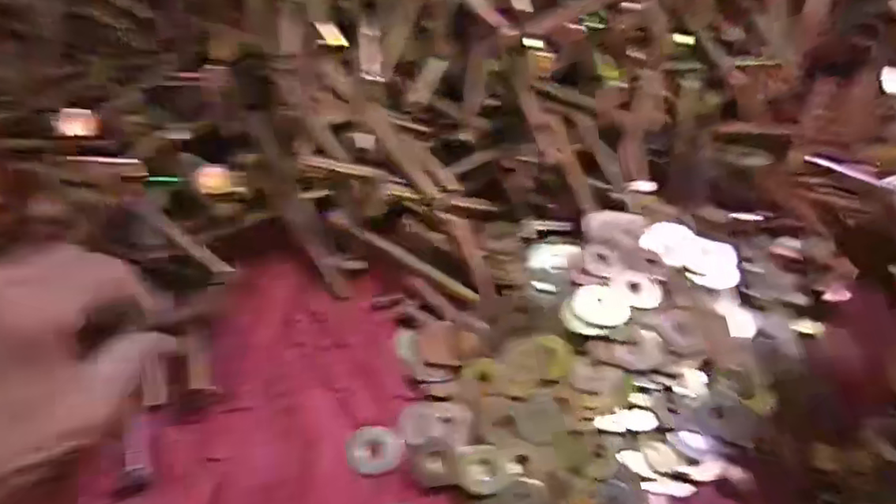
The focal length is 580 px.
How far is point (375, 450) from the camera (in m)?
0.299
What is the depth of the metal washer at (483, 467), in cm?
29.3
